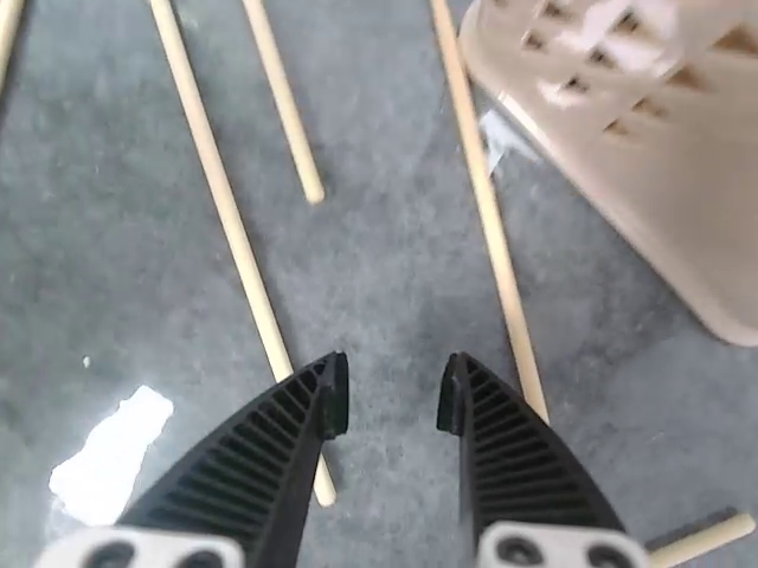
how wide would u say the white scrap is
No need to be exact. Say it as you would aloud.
twenty millimetres
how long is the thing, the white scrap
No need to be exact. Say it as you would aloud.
forty-seven millimetres
